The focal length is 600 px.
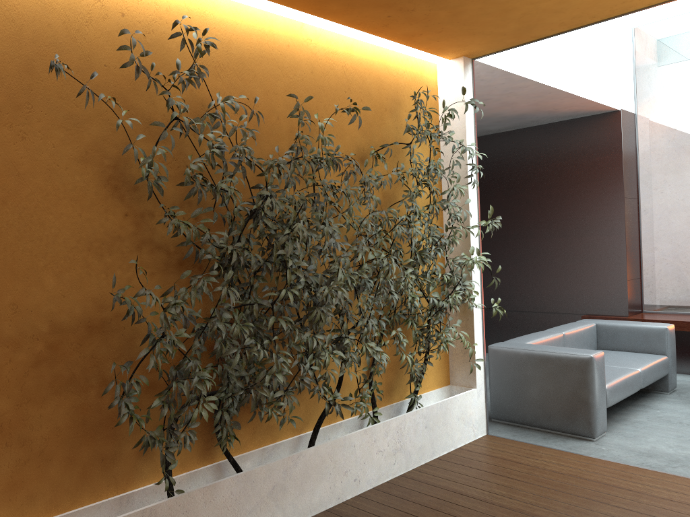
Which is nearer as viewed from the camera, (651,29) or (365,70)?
(365,70)

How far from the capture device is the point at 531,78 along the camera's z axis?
542 cm

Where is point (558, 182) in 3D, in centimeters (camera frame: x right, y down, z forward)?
(266, -95, 745)

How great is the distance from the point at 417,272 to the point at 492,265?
3.96 m

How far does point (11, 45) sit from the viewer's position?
8.55 ft

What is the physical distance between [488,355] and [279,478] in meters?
2.46

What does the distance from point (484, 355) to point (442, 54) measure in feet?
7.79

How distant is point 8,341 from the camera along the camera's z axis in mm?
2575

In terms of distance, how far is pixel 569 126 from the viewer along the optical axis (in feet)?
24.0

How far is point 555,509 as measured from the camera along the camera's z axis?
339cm

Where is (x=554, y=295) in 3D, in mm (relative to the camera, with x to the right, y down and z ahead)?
(2652, 472, 7550)

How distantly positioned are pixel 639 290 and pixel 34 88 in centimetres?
679

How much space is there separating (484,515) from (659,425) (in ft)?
7.53

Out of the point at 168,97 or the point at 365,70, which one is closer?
the point at 168,97

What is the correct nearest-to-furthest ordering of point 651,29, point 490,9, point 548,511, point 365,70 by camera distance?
point 548,511 → point 490,9 → point 365,70 → point 651,29

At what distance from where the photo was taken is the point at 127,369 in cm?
250

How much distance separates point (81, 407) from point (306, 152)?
5.61 ft

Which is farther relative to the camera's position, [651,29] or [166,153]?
[651,29]

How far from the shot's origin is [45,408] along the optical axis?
2.68 meters

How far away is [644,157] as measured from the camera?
7.17 metres

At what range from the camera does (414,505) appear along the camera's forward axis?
11.6 ft

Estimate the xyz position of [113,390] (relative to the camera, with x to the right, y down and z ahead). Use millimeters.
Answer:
(-1122, 639, 2897)

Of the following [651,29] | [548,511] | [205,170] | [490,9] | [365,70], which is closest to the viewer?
[205,170]
